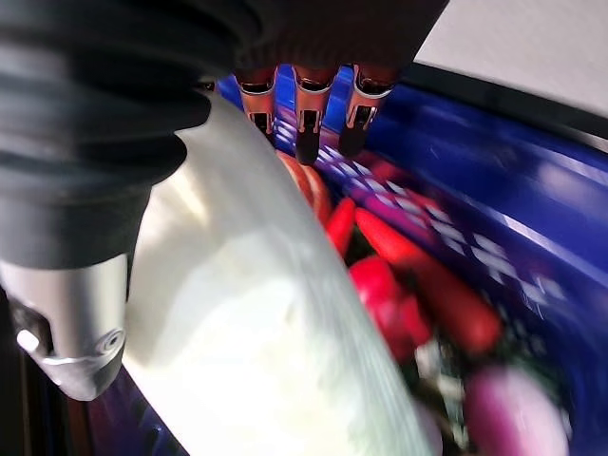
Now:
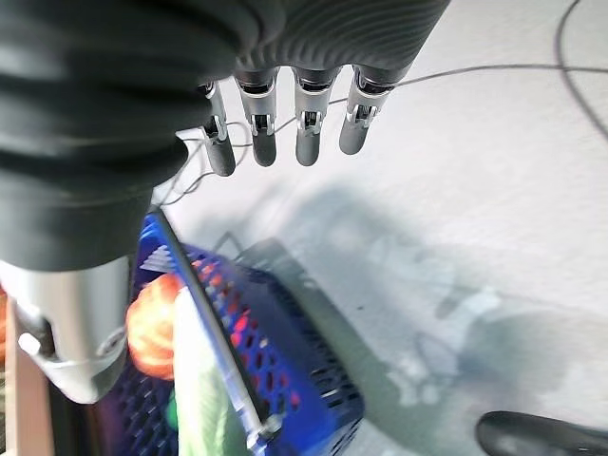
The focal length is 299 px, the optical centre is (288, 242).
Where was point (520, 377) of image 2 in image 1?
out of view
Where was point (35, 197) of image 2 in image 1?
on the gripper
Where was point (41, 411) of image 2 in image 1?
out of view
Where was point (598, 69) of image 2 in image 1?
out of view
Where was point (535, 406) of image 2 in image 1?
out of view
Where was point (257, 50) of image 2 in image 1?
on the gripper
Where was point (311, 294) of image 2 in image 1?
hidden
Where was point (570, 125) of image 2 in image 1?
out of view
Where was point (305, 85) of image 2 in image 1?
on the gripper
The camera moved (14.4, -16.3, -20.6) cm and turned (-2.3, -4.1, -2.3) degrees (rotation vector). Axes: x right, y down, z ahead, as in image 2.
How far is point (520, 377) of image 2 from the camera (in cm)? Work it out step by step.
Match in image 1: out of view, so can't triangulate
Depth by eye ≈ 46.5 cm
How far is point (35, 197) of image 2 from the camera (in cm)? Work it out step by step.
Match in image 1: it moves with the camera, so can't triangulate
Depth by eye ≈ 4.5 cm
